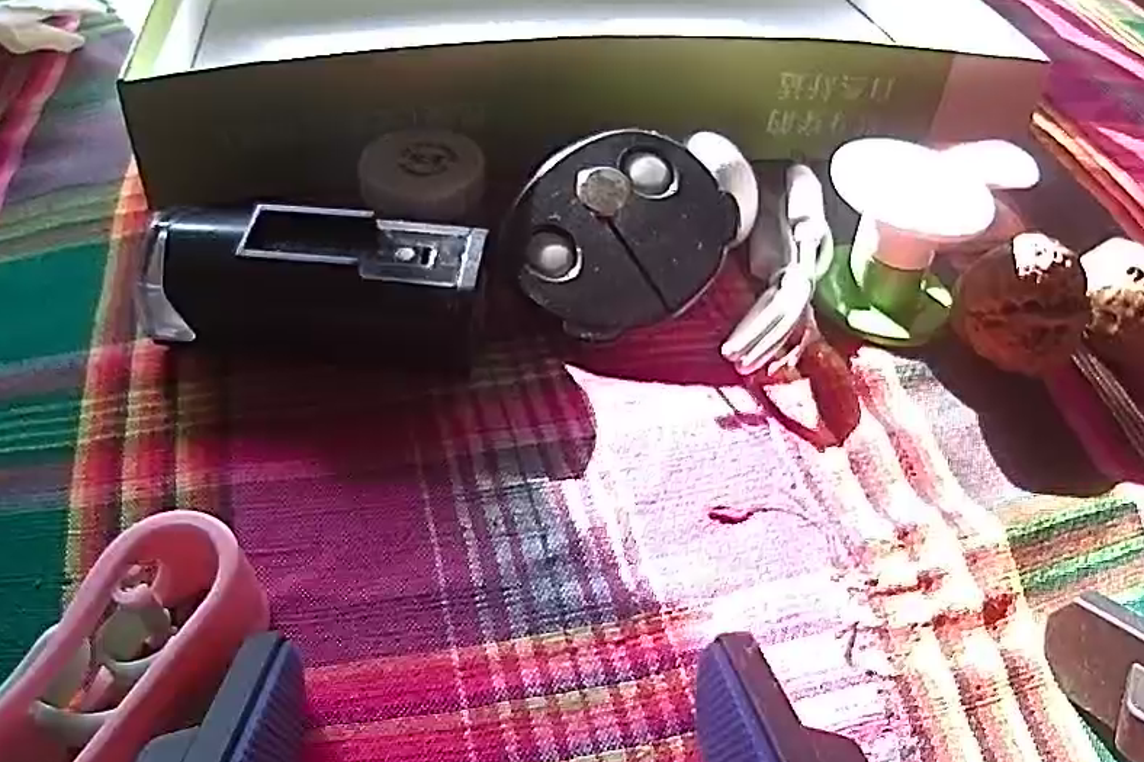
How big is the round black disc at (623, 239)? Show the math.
Real span: about 4.1 cm
Opposite edges: (545, 161), (689, 305)
Span in the image = sqrt((689 - 545)^2 + (305 - 161)^2) = 204 px
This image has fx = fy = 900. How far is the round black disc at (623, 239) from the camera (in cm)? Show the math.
Depth = focal length * real span / span in the image = 900 * 4.1 / 204 = 18.1 cm
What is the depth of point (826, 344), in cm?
17.3
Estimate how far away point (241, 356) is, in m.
0.17
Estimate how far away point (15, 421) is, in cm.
16.0
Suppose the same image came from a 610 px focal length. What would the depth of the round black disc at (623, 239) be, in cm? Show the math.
Depth = focal length * real span / span in the image = 610 * 4.1 / 204 = 12.3 cm
